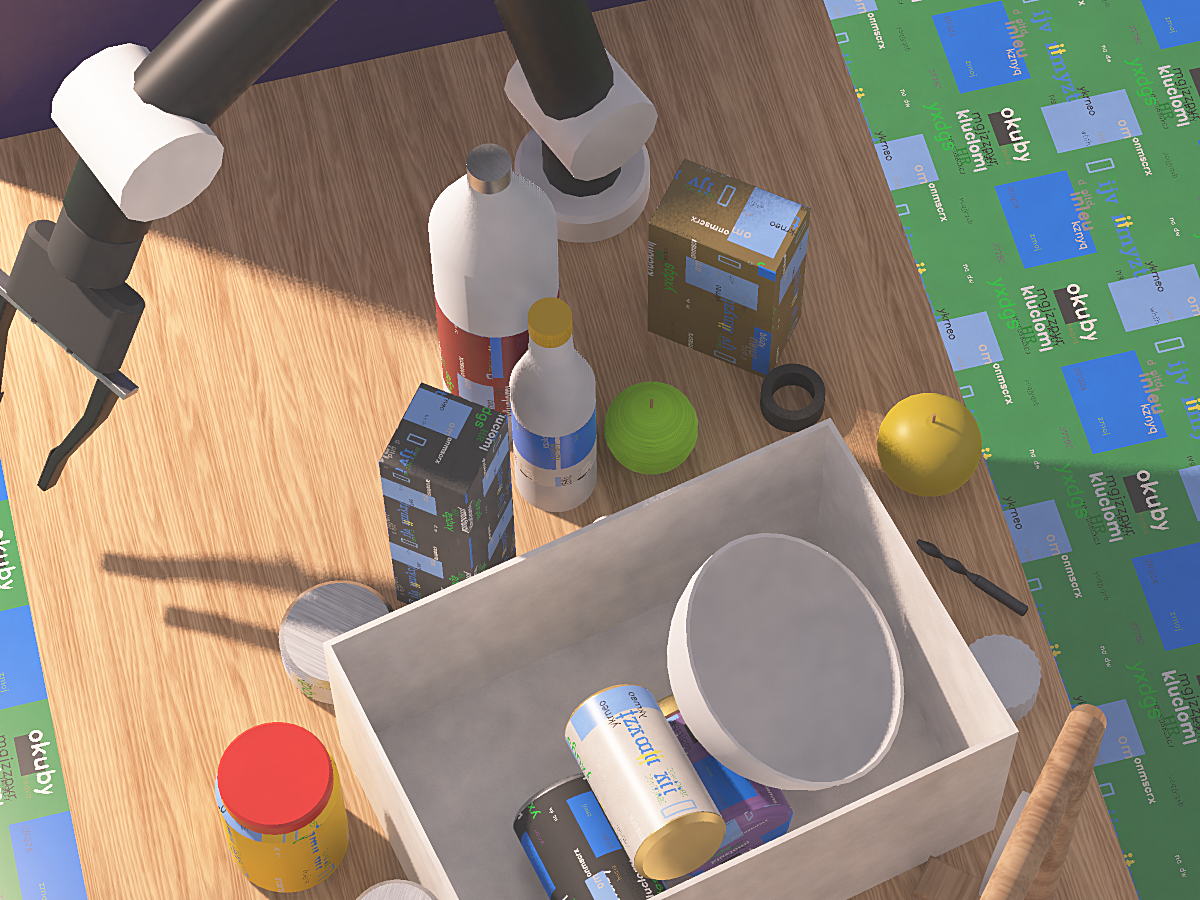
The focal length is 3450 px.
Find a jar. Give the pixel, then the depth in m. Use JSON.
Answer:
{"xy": [282, 807], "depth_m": 2.280}

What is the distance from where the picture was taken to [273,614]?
2476 mm

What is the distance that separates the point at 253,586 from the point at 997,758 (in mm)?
565

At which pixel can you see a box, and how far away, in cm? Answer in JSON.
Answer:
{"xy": [726, 268], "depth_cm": 245.4}

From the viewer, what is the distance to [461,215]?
231.8cm

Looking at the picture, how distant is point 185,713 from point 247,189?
43.9 cm

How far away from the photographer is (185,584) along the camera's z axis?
2.488m

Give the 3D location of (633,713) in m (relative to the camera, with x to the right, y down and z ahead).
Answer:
(0.022, 0.175, 2.287)

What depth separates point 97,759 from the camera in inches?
95.44

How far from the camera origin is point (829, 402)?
8.384 ft

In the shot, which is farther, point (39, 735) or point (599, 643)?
point (39, 735)

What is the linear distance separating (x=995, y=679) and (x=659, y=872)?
30.7 cm

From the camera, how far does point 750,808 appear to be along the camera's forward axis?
2309 mm

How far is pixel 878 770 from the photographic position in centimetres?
241.3

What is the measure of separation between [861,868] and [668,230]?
47.1 centimetres

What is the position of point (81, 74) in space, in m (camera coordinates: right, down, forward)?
(-0.333, -0.241, 2.217)

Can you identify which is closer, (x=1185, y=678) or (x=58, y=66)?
(x=58, y=66)

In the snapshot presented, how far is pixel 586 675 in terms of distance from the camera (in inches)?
96.41

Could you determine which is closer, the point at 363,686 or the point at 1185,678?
the point at 363,686
